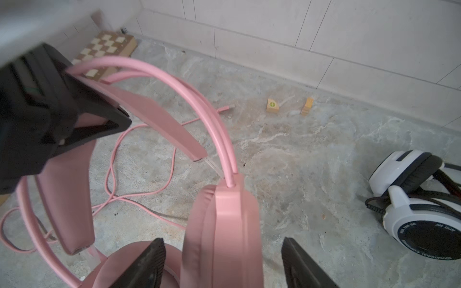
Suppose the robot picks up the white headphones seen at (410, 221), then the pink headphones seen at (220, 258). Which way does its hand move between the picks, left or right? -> Left
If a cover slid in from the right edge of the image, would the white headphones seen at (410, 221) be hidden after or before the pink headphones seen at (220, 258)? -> Before
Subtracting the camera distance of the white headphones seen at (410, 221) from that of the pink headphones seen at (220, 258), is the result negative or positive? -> Negative
